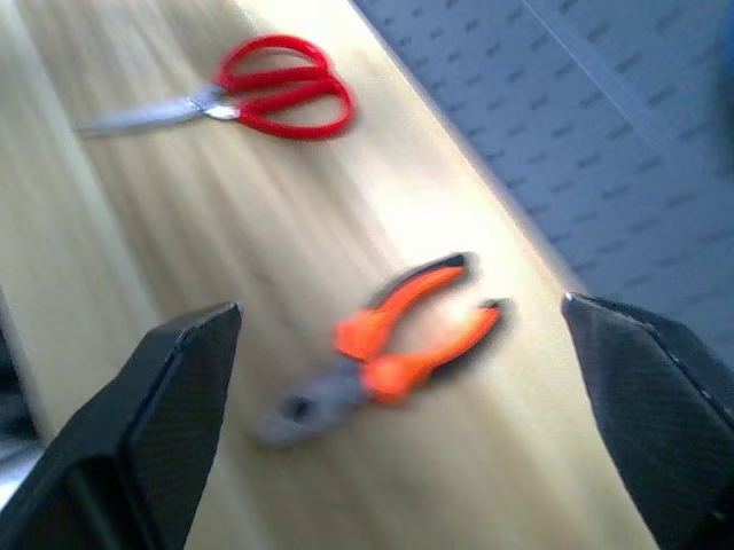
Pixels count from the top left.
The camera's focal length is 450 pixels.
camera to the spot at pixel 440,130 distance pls around 347 mm
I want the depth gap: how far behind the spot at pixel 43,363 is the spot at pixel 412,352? around 53 mm
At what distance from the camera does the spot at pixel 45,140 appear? around 234 mm
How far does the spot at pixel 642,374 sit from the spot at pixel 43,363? around 218 mm
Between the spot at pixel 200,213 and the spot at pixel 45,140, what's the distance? around 86 mm
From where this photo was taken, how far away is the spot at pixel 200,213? around 246 mm
